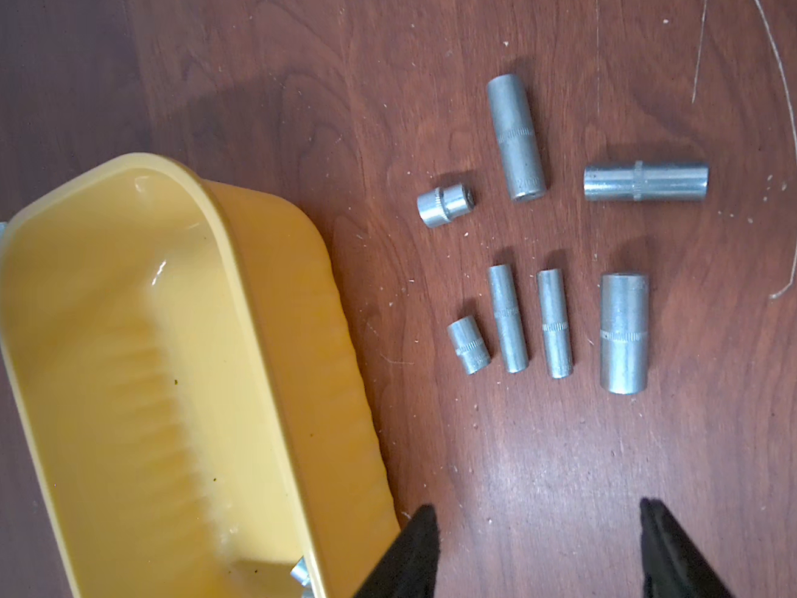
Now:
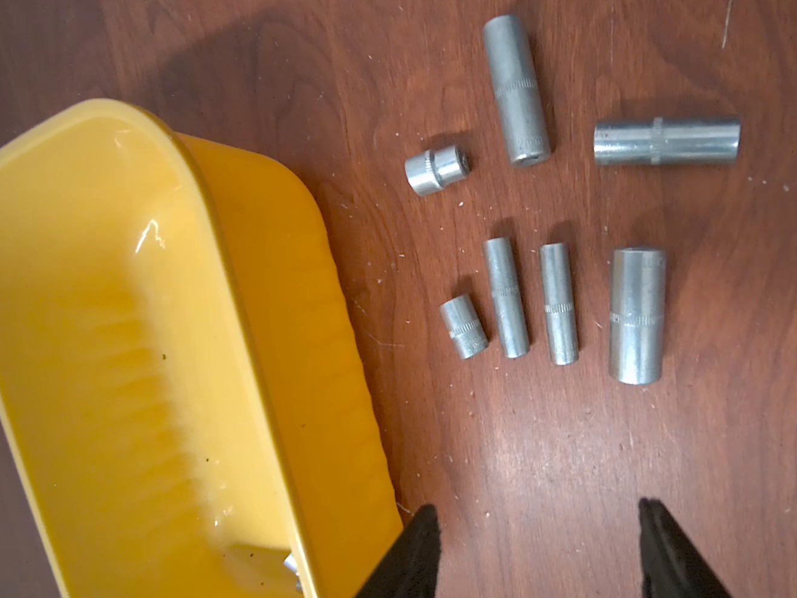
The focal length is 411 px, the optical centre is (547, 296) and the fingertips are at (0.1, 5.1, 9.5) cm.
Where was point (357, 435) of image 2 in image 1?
[359, 447]
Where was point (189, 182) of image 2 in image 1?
[215, 221]
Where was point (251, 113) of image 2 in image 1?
[274, 153]
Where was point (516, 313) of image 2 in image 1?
[516, 332]
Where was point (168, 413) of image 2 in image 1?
[179, 435]
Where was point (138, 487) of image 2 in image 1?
[150, 506]
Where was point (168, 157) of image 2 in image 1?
[197, 201]
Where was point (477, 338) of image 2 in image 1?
[480, 355]
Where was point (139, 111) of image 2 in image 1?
[171, 162]
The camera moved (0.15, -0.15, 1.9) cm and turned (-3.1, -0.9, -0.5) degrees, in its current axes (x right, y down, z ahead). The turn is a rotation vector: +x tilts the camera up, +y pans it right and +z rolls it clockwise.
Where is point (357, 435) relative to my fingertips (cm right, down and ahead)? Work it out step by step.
Same point in image 1: (359, 447)
Lens distortion: small
Corrected for the turn = (359, 447) rotated by (3.1, 0.9, 0.5) degrees = (369, 420)
Disparity in y = 420 - 435 = -15 px
Pixels from centre = 420 - 296 = 124 px
Depth = (focal length × move down - pixels from centre × move ahead) / disparity = (411 × (-0.15) - 124 × 1.9) / (-15) = (-61.65 - 235.6) / (-15) = -297.25 / (-15) = 19.8 cm
Right of the camera ≈ -9.2 cm
Down from the camera ≈ 6.3 cm
From the fingertips = (right, down, depth) - fingertips = (-9.2, 6.3, 19.8) - (0.1, 5.1, 9.5) = (-9.3, 1.2, 10.3) cm
Would closing now pinch that exact spot? no
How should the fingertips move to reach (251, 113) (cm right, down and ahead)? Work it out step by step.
Same point in image 1: (274, 153)
Lens distortion: small
Corrected for the turn = (274, 153) rotated by (3.1, 0.9, 0.5) degrees = (279, 127)
Disparity in x = 279 - 251 = 28 px
Pixels from centre = 279 - 547 = -268 px
Depth = (focal length × move right - pixels from centre × move ahead) / disparity = (411 × 0.15 - (-268) × 1.9) / 28 = (61.65 - (-509.2)) / 28 = 570.85 / 28 = 20.4 cm
Right of the camera ≈ -14.7 cm
Down from the camera ≈ -8.5 cm
From the fingertips = (right, down, depth) - fingertips = (-14.7, -8.5, 20.4) - (0.1, 5.1, 9.5) = (-14.8, -13.6, 10.9) cm
Would closing now pinch that exact spot? no
